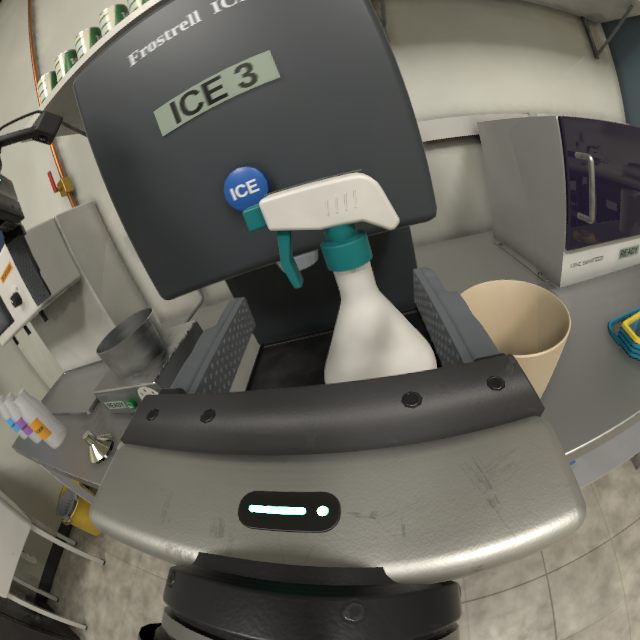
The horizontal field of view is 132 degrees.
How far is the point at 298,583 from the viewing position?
0.027 meters

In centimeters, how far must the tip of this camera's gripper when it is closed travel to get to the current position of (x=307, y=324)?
34.4

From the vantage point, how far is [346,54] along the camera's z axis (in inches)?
5.97

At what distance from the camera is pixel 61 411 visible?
0.587m

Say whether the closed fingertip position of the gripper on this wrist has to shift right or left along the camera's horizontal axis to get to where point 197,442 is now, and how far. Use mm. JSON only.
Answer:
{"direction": "left", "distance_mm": 35}

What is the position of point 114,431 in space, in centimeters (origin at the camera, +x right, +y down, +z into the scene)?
(-43.5, 23.6, 44.3)

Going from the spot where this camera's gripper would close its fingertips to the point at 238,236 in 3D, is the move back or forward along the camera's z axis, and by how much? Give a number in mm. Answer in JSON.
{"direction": "forward", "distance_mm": 96}

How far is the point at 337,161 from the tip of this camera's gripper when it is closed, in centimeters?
13.3

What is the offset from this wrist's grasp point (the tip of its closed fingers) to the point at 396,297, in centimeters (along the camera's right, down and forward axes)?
(12.3, -2.6, 30.2)

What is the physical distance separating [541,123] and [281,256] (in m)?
0.469

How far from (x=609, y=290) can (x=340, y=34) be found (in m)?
0.571

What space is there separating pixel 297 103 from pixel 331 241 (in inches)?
5.04

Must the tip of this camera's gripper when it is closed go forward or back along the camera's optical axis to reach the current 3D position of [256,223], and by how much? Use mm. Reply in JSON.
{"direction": "forward", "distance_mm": 22}

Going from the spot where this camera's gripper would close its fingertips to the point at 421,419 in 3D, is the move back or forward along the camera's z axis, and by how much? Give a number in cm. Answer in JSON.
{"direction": "back", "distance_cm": 10.0}

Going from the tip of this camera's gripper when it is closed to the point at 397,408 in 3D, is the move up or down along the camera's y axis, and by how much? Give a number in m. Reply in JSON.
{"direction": "down", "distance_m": 0.031}

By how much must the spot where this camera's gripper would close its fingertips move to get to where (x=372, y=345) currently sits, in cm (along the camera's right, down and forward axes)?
(3.5, 3.2, 5.7)

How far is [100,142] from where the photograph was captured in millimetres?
186

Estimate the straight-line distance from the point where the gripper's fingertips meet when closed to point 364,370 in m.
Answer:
0.091

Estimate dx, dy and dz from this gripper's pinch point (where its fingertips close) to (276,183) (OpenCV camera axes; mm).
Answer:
(-43, -106, 67)

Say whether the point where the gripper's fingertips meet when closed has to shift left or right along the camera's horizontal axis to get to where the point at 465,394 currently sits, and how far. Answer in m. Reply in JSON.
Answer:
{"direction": "right", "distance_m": 0.027}
